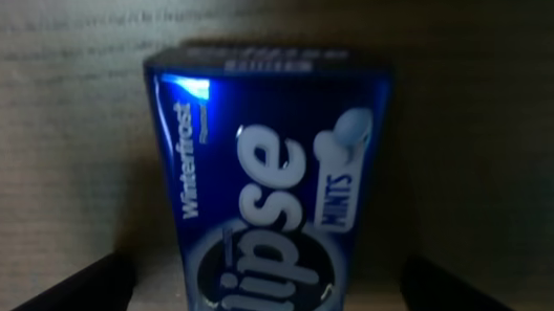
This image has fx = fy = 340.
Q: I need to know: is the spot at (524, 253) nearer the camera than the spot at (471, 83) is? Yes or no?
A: No
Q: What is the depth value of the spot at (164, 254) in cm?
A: 8.9
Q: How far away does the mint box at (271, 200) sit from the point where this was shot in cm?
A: 5.9
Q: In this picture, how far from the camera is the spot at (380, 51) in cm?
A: 6.9
